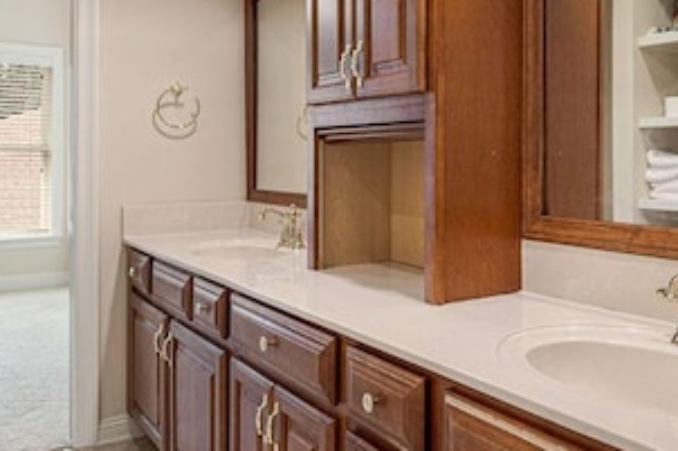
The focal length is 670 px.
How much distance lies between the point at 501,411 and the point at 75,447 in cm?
245

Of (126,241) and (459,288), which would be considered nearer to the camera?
(459,288)

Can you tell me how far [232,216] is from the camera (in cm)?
329

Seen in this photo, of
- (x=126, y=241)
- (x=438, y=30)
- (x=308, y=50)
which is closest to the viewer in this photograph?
(x=438, y=30)

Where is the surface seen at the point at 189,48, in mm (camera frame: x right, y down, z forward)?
(-662, -812, 3093)

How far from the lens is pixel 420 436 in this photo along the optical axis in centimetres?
123

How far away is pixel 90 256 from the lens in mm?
2955

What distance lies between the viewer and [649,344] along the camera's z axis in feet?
4.26

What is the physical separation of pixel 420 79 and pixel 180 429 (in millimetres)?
1527

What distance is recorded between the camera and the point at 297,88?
9.34ft

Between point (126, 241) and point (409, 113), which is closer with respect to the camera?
point (409, 113)

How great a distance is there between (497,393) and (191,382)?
4.78ft

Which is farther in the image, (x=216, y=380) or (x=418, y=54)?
(x=216, y=380)

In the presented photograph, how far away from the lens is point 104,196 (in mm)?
2964

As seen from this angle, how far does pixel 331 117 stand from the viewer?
1.99 m

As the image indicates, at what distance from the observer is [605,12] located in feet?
5.13

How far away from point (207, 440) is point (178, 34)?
1774mm

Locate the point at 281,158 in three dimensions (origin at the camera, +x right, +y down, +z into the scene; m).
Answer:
(-0.24, -0.30, 3.00)

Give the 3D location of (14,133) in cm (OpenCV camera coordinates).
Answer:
(-275, -82, 610)

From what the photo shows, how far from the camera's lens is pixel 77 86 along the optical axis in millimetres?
2877

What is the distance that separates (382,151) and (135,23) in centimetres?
135

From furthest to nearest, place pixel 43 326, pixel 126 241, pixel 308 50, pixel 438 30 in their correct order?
1. pixel 43 326
2. pixel 126 241
3. pixel 308 50
4. pixel 438 30

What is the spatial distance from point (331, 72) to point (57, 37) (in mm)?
4904
